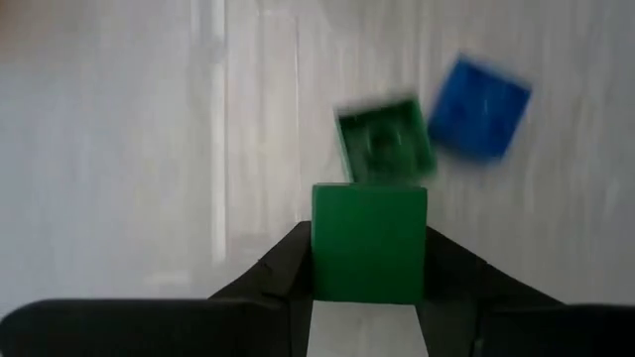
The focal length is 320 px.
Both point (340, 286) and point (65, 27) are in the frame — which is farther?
point (65, 27)

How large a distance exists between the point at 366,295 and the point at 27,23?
200mm

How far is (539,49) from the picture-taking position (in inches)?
5.70

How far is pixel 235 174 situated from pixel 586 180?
15.5 centimetres

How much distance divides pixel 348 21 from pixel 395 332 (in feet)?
0.463

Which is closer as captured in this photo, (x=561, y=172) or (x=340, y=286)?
(x=340, y=286)

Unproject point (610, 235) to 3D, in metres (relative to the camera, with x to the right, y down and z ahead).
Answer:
(0.125, 0.023, 0.137)

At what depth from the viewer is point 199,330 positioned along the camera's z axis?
0.118ft

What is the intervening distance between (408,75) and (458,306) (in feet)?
0.358

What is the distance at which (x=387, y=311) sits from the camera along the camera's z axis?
138 mm

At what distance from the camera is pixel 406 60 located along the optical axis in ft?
0.480

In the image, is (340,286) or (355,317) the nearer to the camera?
(340,286)

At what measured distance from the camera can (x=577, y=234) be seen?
0.452ft

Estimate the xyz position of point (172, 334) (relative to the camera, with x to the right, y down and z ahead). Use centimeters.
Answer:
(-1.7, 1.8, 3.7)

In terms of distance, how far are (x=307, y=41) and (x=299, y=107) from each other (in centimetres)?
3.2

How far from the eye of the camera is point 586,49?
0.472 ft

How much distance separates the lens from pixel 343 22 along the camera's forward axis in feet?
0.489

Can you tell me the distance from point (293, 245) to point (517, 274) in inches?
4.28

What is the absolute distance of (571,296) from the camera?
0.136 meters

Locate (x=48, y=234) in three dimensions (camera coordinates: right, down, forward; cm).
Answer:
(-12.5, 2.4, 14.5)

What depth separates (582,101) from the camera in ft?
0.466
